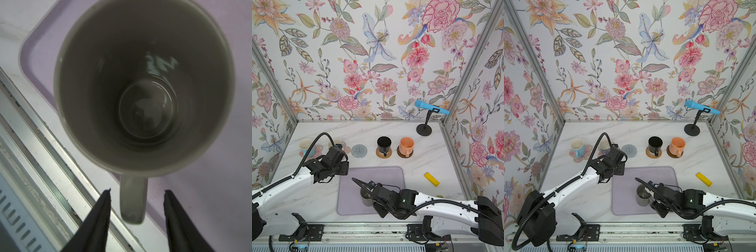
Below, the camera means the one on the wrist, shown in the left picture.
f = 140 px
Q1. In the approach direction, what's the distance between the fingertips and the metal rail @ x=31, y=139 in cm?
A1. 9.9 centimetres.

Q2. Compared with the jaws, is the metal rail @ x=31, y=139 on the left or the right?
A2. Left.

